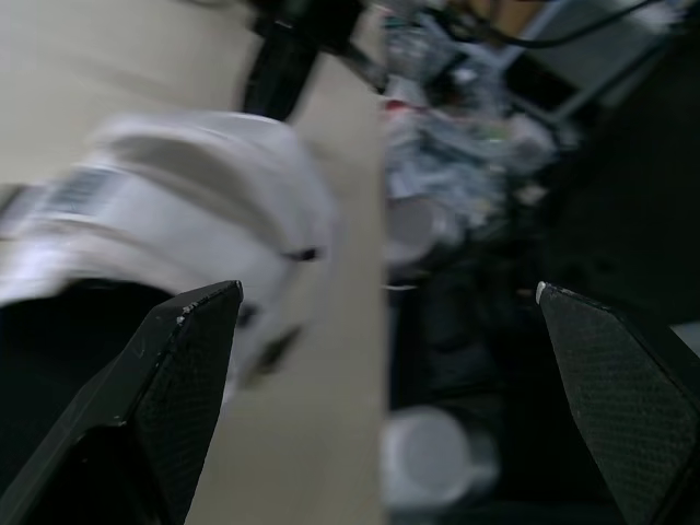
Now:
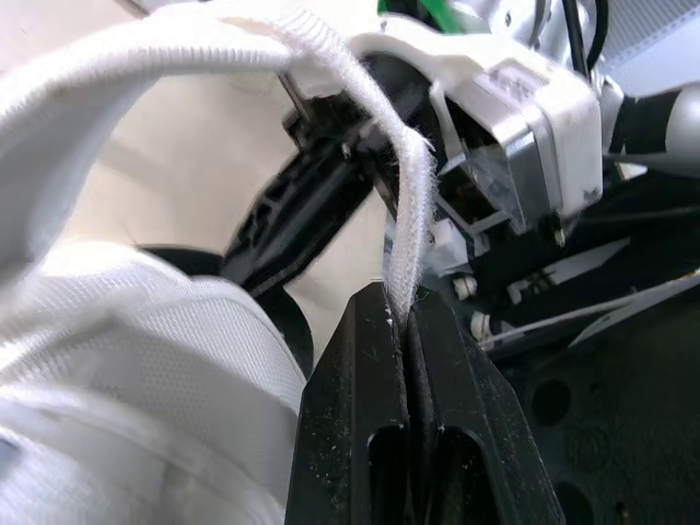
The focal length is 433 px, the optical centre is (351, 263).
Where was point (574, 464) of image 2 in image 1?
[578, 250]
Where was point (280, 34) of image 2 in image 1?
out of view
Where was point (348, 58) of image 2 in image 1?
out of view
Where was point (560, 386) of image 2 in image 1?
[564, 194]
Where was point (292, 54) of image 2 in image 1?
out of view
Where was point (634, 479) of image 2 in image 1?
[618, 240]
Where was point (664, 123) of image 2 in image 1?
out of view
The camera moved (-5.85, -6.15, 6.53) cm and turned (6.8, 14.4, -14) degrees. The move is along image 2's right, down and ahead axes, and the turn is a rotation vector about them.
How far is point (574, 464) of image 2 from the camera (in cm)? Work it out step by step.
In image 1: (578, 250)
Lens distortion: small
With the camera's turn undone = (578, 250) rotated by (-6.8, -14.4, 14) degrees = (446, 339)
Parallax in x = 446 - 574 = -128 px
Pixels from centre = 446 - 351 = 95 px
Depth = (focal length * move right - pixels from centre * move ahead) / parallax = (433 * (-5.85) - 95 * 6.53) / (-128) = (-2533.05 - 620.35) / (-128) = -3153.4 / (-128) = 24.6 cm
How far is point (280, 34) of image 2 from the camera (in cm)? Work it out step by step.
In image 1: out of view, so can't triangulate
Depth by eye ≈ 6.9 cm
